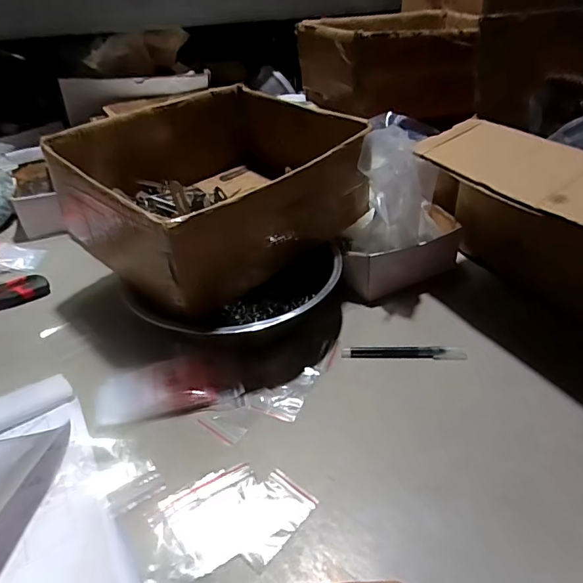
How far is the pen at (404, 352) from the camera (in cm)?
51.6
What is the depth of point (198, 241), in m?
0.490
